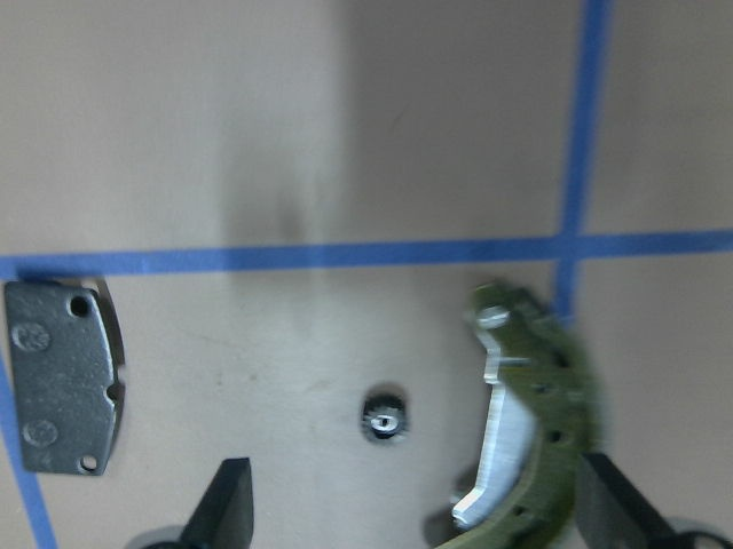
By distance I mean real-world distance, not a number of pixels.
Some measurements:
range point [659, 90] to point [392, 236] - 4.9 inches
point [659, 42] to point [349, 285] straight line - 6.3 inches
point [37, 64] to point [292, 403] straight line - 7.0 inches
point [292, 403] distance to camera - 10.1 inches
